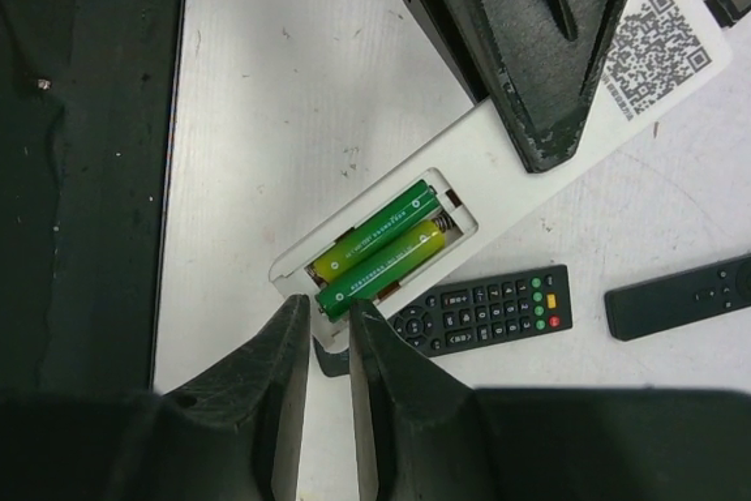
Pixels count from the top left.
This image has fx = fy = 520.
<question>Seen from the camera, does reaching the remote control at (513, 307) from its left put the hand between the black remote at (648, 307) and the remote control?
1: no
2: yes</question>
<answer>1</answer>
<question>In the camera image, which way should you move to go from the green battery at (416, 202) toward the black remote, left or right?
1: left
2: right</question>
<answer>2</answer>
<question>When a scanner sweeps this picture from top to bottom, does it reach the green battery at (416, 202) earlier than the black remote?
1: no
2: yes</question>
<answer>2</answer>
<question>Suppose a sound pulse were emitted from the camera. Which would it hit later, the green battery at (416, 202) or the remote control?
1: the green battery
2: the remote control</question>
<answer>2</answer>
<question>From the camera's view, is it false that the remote control is to the left of the gripper?
1: no
2: yes</question>
<answer>2</answer>
<question>Would the remote control need a longer hook than the green battery at (416, 202) to pull it in to the camera?
1: yes
2: no</question>
<answer>1</answer>
